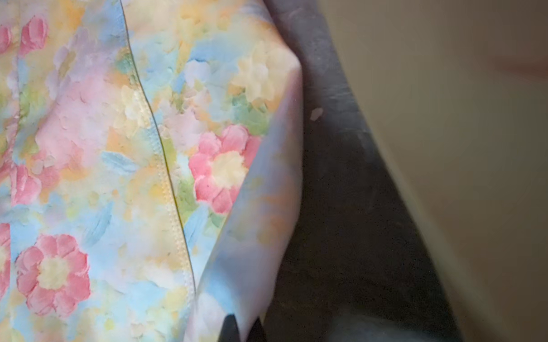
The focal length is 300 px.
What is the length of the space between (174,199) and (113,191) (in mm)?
39

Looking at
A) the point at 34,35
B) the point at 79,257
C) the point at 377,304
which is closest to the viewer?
the point at 377,304

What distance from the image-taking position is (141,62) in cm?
17.0

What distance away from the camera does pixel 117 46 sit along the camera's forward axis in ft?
0.57

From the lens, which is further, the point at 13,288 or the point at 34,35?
the point at 34,35

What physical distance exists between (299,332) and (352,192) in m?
0.07

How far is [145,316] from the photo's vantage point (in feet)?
0.51

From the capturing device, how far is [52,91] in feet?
0.62

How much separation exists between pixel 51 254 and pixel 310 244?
0.15 meters

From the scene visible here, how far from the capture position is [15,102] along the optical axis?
205mm

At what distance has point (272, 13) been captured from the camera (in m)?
0.17

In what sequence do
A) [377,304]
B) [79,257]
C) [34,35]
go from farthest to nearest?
[34,35], [79,257], [377,304]

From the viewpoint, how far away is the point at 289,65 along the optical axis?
0.15 metres

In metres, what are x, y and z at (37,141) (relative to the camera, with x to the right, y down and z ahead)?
(-0.154, -0.018, 0.180)

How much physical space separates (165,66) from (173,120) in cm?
3.0

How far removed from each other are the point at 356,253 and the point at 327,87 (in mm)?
78

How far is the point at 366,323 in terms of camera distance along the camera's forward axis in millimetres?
146

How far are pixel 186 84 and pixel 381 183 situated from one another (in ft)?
0.36

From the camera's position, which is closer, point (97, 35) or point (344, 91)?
point (344, 91)

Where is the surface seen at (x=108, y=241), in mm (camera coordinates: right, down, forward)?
(-95, 38, 164)

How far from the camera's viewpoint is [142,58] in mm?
170

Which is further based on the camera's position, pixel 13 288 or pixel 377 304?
pixel 13 288

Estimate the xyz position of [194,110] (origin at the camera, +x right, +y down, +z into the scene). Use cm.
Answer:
(-4.4, -3.1, 16.2)
